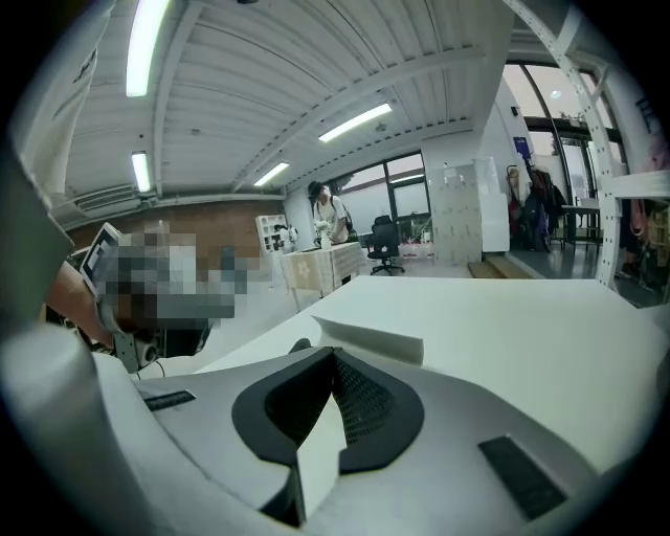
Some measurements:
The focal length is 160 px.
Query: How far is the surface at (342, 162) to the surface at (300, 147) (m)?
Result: roughly 1.267 m
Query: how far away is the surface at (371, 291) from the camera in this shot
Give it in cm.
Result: Its depth is about 44.6 cm.
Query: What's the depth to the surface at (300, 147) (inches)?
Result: Looks like 113.3 in.
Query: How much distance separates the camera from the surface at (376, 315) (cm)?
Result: Maybe 32.1 cm.
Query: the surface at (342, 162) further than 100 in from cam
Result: Yes
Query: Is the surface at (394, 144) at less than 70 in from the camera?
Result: No
